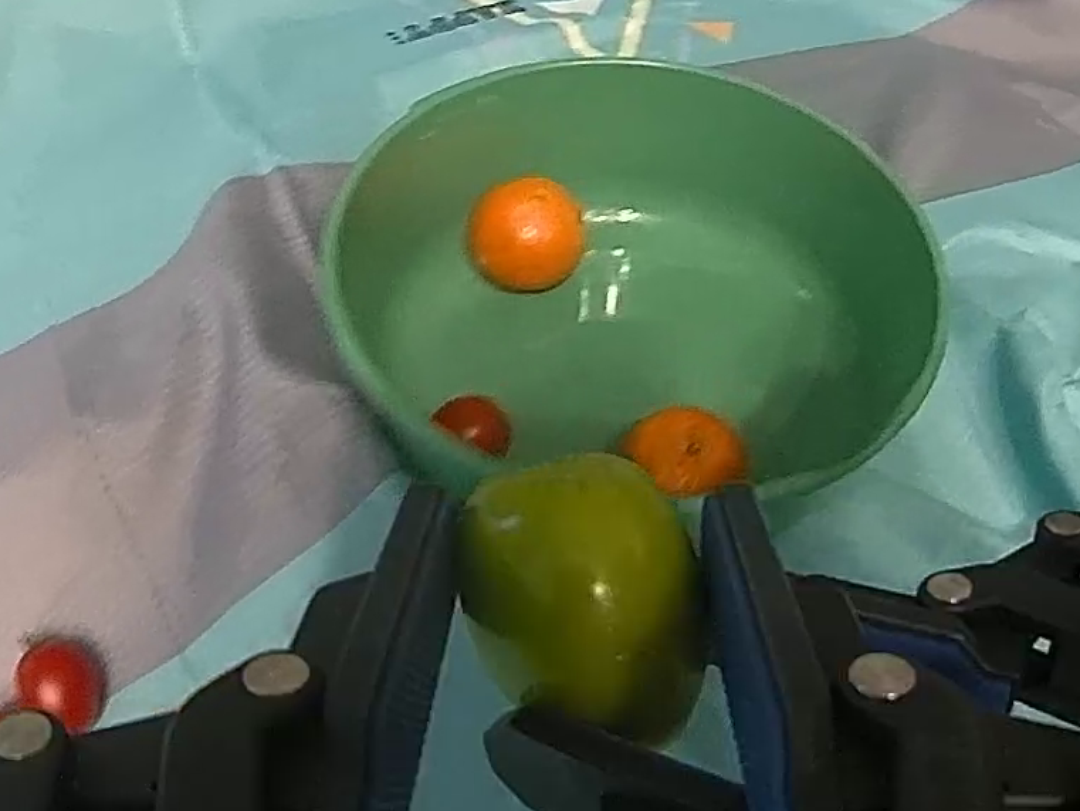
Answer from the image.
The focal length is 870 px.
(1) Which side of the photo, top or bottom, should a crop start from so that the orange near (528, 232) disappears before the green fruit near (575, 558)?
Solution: top
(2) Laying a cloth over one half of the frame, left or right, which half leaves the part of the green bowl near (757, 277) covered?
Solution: right
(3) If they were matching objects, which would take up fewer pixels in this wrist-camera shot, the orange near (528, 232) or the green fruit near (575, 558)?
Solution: the orange
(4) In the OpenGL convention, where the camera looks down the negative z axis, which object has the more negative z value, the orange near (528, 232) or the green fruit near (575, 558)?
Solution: the orange
